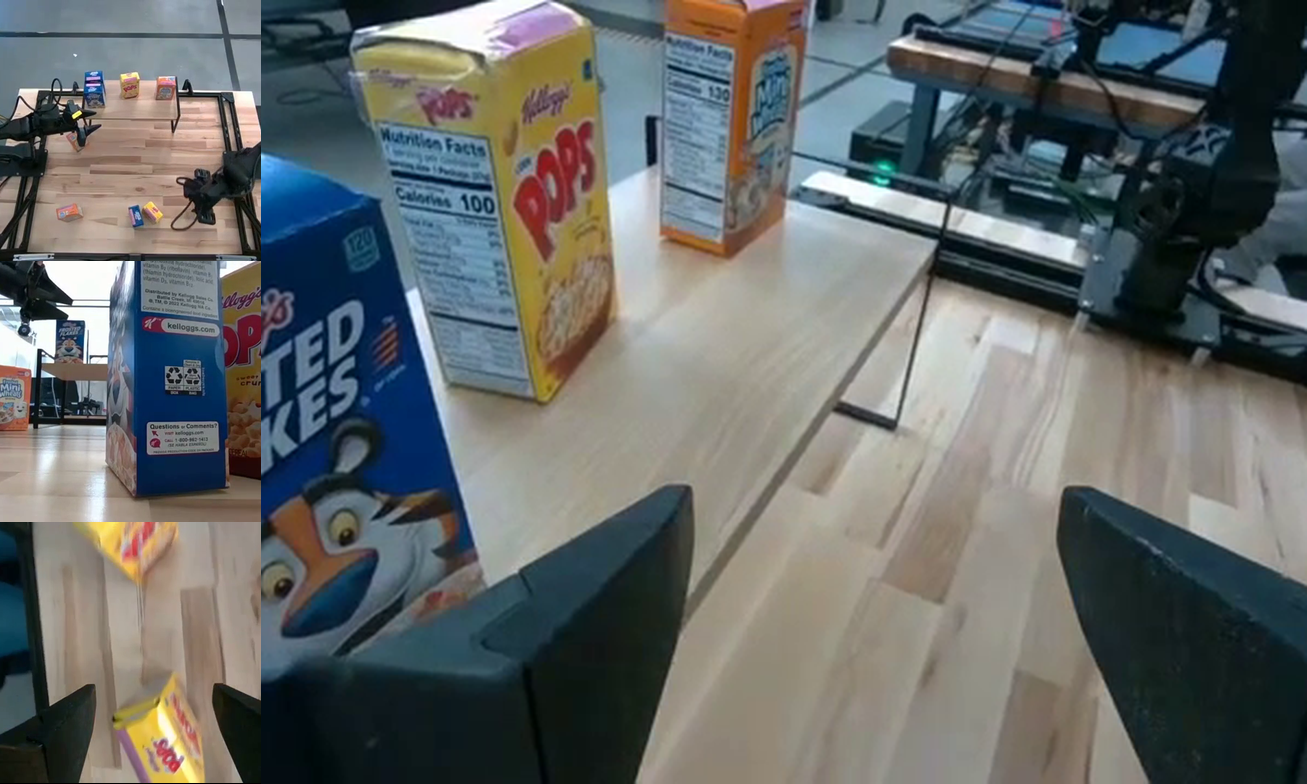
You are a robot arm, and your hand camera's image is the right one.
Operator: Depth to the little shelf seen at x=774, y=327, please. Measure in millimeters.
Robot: 328 mm
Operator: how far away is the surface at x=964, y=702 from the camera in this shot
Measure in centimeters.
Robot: 34.5 cm
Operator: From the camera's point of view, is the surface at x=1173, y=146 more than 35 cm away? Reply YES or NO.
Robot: YES
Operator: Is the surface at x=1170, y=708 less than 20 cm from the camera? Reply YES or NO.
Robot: YES
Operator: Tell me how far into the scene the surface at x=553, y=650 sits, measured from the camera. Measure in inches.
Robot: 2.5 in
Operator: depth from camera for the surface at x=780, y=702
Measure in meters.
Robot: 0.339 m
